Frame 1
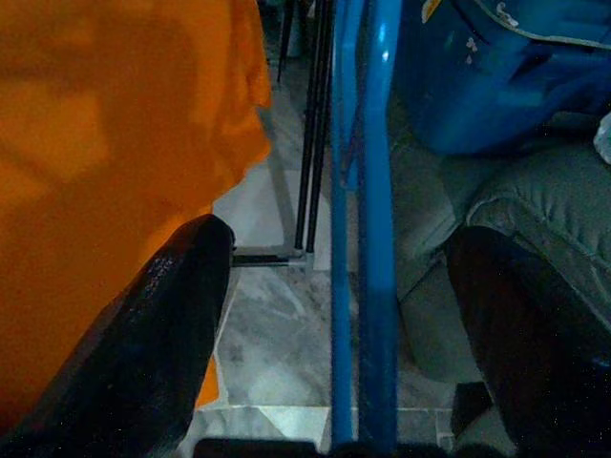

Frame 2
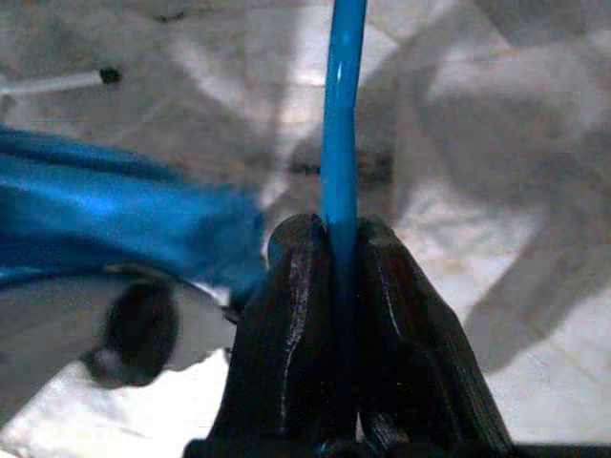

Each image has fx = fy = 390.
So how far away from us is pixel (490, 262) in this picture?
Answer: 0.611 m
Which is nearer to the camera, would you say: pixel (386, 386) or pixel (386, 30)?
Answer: pixel (386, 386)
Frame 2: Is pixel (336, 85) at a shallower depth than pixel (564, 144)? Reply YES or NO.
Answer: YES
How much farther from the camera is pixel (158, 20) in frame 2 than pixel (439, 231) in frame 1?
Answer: 0.254 m
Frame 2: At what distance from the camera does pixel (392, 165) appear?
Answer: 0.648 m
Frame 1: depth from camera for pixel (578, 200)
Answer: 0.388 m
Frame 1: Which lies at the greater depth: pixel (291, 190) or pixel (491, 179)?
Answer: pixel (291, 190)
